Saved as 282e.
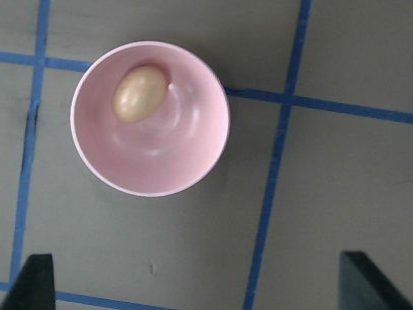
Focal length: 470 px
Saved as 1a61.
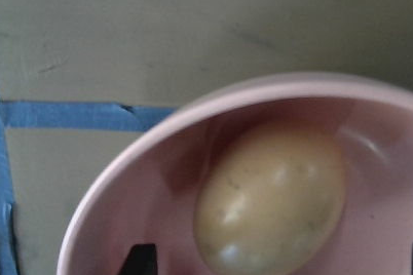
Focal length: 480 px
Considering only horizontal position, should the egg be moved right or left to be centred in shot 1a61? left
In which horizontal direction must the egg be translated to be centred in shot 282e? right
